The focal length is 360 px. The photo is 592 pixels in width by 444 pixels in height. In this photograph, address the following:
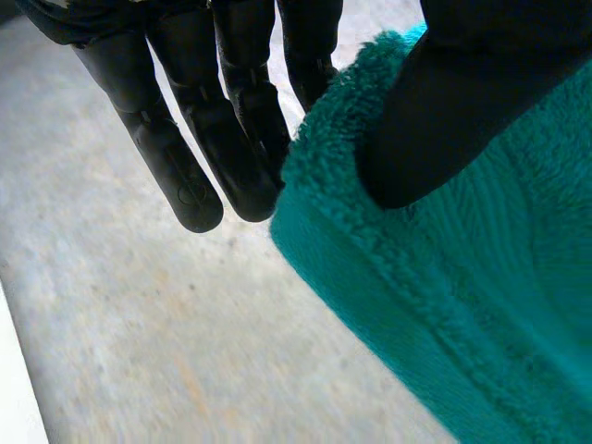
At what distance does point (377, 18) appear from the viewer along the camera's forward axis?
88.9 centimetres

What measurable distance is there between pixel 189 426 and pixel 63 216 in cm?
48.8

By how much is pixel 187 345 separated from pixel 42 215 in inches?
17.01

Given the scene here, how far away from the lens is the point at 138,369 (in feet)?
1.920

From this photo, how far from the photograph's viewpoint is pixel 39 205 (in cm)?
75.3

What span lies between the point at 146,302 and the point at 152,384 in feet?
0.451

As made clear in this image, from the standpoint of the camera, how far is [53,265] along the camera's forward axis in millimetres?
686

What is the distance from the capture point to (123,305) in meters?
0.636

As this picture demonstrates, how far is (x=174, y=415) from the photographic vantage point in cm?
54.9

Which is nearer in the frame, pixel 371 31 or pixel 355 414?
pixel 355 414

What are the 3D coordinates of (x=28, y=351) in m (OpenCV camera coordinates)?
(-0.462, 0.218, 0.618)

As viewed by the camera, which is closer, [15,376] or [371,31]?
[15,376]

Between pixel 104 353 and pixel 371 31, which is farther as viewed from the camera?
pixel 371 31

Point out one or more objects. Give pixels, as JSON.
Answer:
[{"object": "towel", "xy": [463, 305]}]

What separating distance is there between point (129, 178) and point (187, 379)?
43.0cm

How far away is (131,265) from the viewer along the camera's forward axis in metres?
0.669

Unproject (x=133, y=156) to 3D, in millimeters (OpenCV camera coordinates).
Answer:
(-354, -148, 784)

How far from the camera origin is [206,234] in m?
0.681
